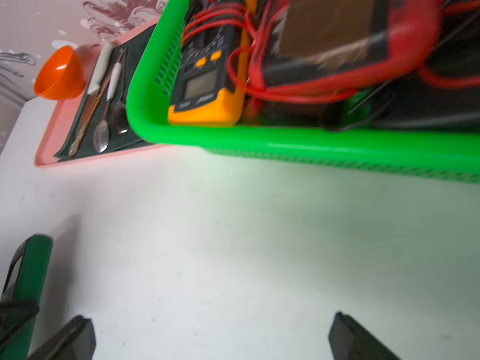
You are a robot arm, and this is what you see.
Q1. Once the photo is flipped left to right, which side of the frame holds the red-cased meter, right or left?
1. right
2. left
A1. 2. left

Q2. If a radar at the camera scanned the scene, which of the multimeter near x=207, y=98 or the red-cased meter would give the longer echo delay?
1. the red-cased meter
2. the multimeter
A2. 2. the multimeter

Q3. If they were matching objects, which would take up more pixels in this wrist-camera shot, the red-cased meter or the multimeter?
1. the red-cased meter
2. the multimeter
A3. 1. the red-cased meter

Q4. If this photo were placed immediately to the right of another photo, would the red-cased meter be closer to the join than to this photo's outer edge?
1. no
2. yes
A4. 1. no

